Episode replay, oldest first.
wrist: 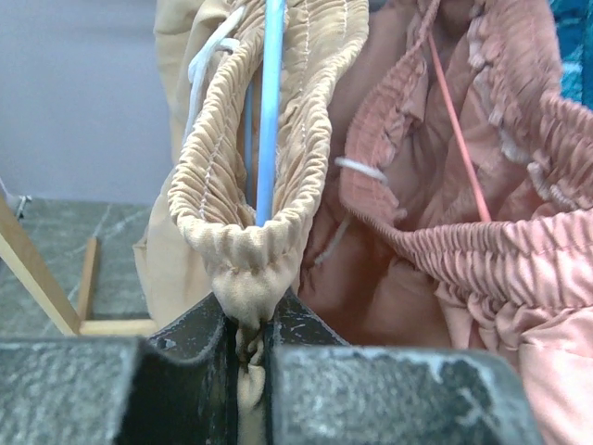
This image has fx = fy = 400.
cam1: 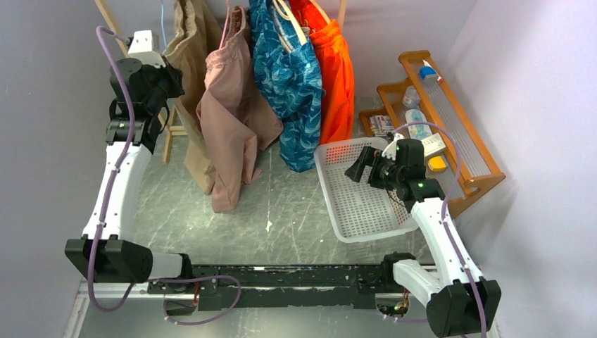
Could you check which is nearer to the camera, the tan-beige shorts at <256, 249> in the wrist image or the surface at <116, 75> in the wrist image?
The tan-beige shorts at <256, 249> in the wrist image, I think.

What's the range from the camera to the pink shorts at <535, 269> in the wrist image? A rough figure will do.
It's about 12 centimeters away.

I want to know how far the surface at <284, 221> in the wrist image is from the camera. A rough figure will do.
Estimated at 8 centimeters.

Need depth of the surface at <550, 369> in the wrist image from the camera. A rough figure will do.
Around 12 centimeters.

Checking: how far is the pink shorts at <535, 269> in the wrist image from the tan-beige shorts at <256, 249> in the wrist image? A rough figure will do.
9 centimeters or so.

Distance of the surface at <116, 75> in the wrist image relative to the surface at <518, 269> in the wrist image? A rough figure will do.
I get 46 centimeters.

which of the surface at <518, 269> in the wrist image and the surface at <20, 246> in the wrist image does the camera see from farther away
The surface at <20, 246> in the wrist image is more distant.

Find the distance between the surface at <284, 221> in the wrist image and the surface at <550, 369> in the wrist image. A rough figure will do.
Around 9 centimeters, point to point.

